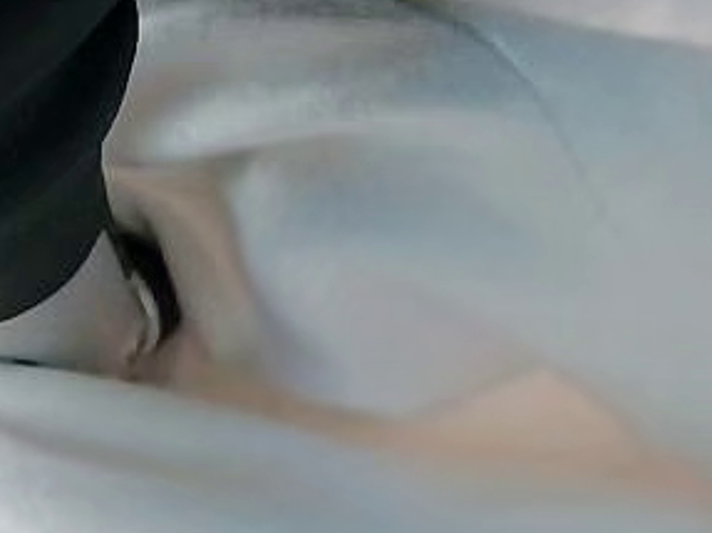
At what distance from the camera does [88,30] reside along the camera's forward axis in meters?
0.07

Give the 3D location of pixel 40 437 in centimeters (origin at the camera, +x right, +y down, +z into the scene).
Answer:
(-3.2, 1.8, 7.6)

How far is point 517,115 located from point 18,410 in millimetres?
61

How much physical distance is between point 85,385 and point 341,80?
0.140 feet

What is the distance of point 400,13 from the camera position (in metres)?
0.09

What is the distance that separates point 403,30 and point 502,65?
1.1cm

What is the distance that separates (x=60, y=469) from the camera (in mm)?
75

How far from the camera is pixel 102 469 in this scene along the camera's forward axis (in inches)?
3.00

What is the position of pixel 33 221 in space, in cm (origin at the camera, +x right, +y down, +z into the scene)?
(-2.8, -0.4, 6.5)

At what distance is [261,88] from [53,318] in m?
0.03

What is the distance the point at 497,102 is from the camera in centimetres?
9.1

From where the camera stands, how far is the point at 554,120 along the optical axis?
0.304 feet

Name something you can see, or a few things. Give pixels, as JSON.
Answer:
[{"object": "white cloth", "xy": [539, 330]}]

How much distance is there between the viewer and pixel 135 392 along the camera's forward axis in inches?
3.09

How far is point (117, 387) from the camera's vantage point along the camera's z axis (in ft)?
0.26
